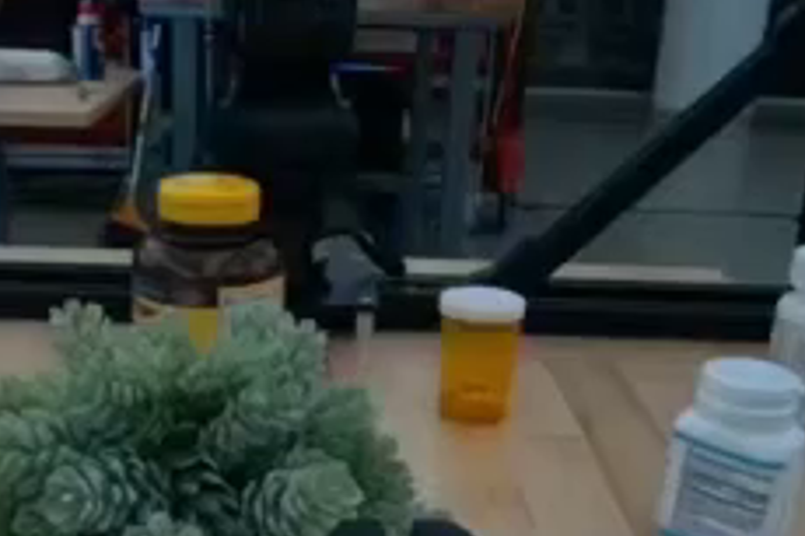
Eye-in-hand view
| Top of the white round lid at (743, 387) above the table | 8.5 cm. |
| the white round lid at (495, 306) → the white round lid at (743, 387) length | 17.5 cm. |
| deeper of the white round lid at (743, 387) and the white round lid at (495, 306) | The white round lid at (495, 306). |
